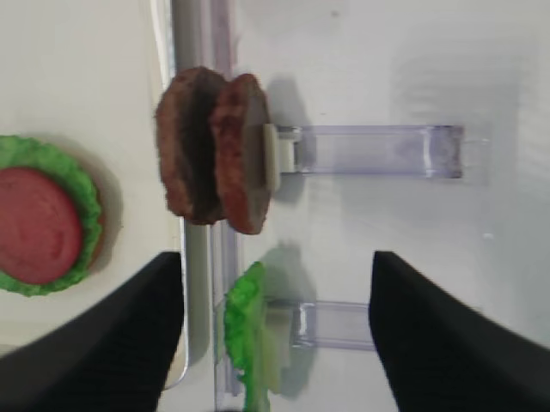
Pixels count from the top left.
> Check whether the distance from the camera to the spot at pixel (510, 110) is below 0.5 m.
Yes
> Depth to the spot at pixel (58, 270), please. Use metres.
0.291 m
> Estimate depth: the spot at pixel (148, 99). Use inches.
11.6 in
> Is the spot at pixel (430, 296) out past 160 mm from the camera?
No
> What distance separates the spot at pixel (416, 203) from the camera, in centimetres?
28.2 cm
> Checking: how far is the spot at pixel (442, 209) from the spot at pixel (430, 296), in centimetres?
20.4 cm
